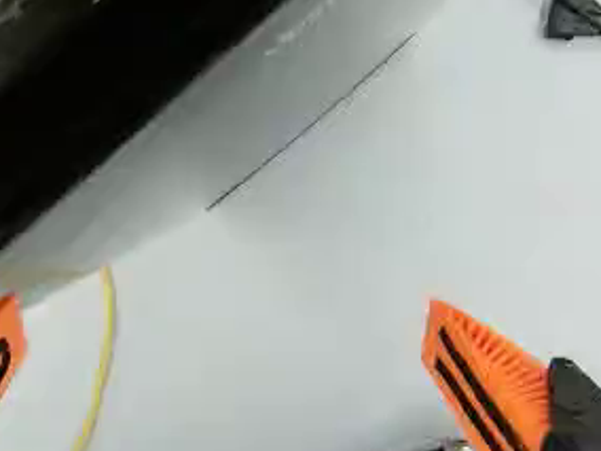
**What's the distance from my viewpoint to the spot at pixel 172,331? I need it in centimeters.**
It's about 91.7 centimetres away.

**How far does the camera sit from the spot at pixel 513,3? I need it in centimeters.**
The spot at pixel 513,3 sits about 87.7 centimetres away.

**Judging from the image, how far is the spot at pixel 513,3 from the spot at pixel 140,356? I need it in centimeters.**
About 88.6 centimetres apart.

**Report the point-to-point distance between the spot at pixel 172,331 and the spot at pixel 470,89. I need it in centimeters.**
Approximately 66.7 centimetres.

**What's the z-distance of the spot at pixel 470,89 from the camera? I need it in centimeters.**
Approximately 89.4 centimetres.

**The spot at pixel 475,250 — depth? I need it in centimeters.**
Looks like 92.8 centimetres.

